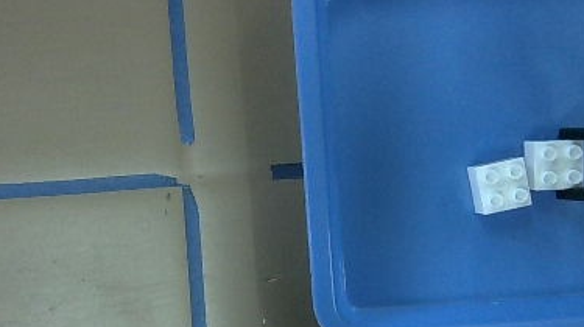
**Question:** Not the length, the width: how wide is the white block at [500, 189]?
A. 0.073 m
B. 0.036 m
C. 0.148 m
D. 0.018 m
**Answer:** B

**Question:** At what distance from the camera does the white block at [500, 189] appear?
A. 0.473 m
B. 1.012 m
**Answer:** A

